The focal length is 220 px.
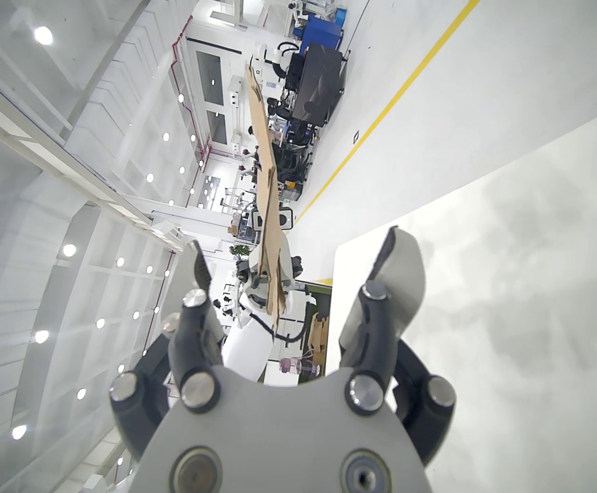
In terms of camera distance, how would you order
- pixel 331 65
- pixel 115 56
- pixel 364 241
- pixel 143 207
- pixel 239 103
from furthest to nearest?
1. pixel 239 103
2. pixel 143 207
3. pixel 115 56
4. pixel 331 65
5. pixel 364 241

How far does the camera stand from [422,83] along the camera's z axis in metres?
1.48

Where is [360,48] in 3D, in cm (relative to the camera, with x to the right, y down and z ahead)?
(91.9, -247.0, 283.4)

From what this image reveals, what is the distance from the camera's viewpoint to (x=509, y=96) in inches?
33.61

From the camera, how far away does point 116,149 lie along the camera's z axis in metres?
4.07

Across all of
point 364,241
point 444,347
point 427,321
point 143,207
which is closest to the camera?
point 444,347

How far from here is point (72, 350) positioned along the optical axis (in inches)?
153.77

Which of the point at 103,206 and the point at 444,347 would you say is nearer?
the point at 444,347

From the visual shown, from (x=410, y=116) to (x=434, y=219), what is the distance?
1577 millimetres

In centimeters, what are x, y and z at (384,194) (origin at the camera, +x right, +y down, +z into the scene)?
(72.4, -30.5, 172.9)

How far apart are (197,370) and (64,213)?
5.22 meters

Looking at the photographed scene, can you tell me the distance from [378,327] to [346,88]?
3805 millimetres

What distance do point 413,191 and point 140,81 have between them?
549.4 cm

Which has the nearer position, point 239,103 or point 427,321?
point 427,321

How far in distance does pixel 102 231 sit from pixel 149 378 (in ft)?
19.44

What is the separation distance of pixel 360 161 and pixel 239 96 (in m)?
5.62

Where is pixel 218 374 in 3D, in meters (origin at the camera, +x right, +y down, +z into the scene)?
(-0.020, 0.039, 0.059)

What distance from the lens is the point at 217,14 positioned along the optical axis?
4619mm

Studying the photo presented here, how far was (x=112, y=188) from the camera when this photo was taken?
3967 mm

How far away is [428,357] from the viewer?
332mm

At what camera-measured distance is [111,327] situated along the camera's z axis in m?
5.01

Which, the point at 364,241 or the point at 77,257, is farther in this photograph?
the point at 77,257

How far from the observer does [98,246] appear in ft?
14.46
